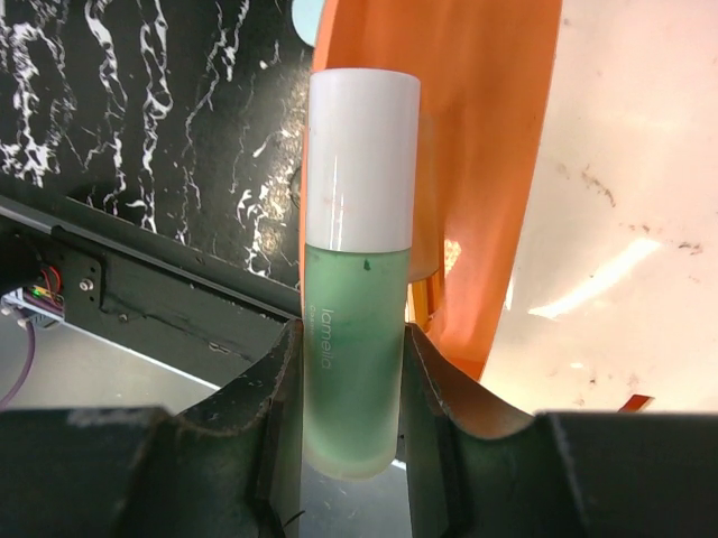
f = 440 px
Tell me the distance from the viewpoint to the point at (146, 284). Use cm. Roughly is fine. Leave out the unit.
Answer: 49
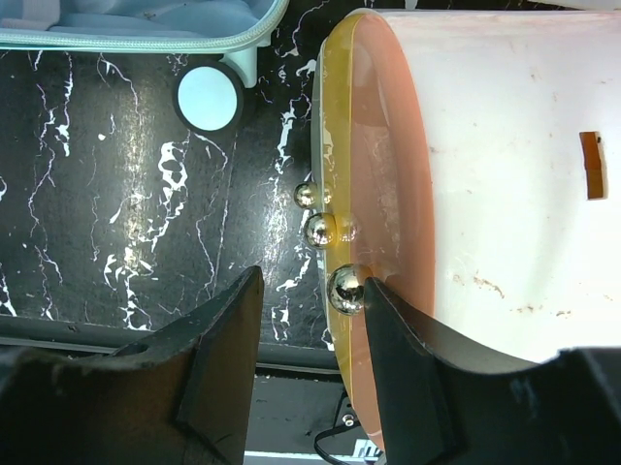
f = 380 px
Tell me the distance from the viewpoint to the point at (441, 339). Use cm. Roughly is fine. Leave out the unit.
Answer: 8
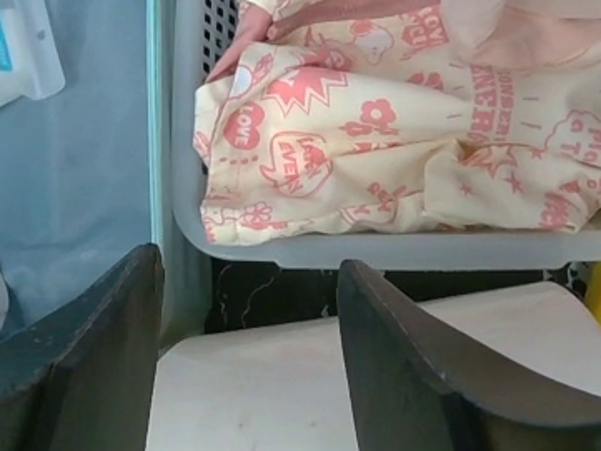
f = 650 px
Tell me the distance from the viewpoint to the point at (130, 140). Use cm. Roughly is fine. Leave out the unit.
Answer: 46
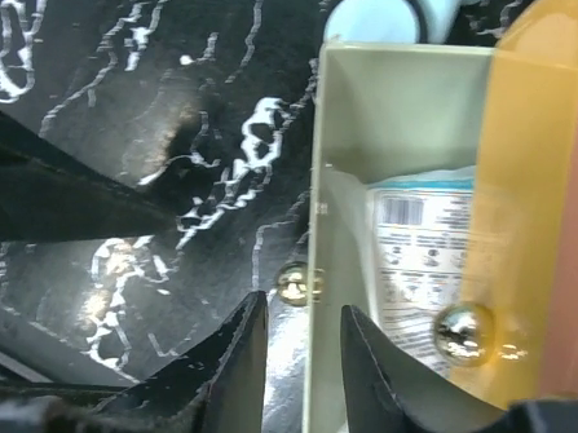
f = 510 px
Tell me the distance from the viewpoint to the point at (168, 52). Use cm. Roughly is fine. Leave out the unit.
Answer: 31
